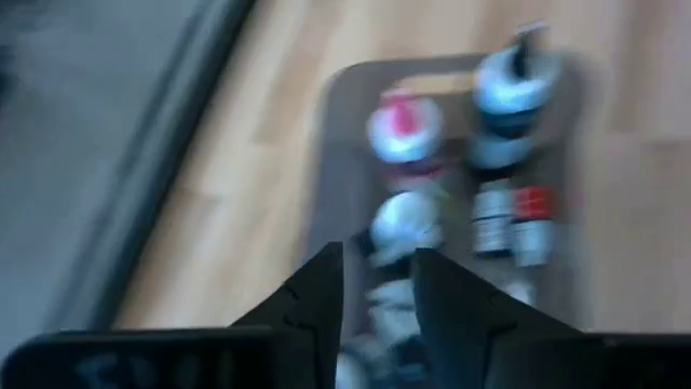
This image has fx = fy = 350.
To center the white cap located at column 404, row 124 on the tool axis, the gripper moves 2.7 cm to the right and 2.1 cm up.
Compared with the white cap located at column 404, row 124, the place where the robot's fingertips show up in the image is lower.
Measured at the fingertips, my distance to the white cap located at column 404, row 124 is 14.3 cm.
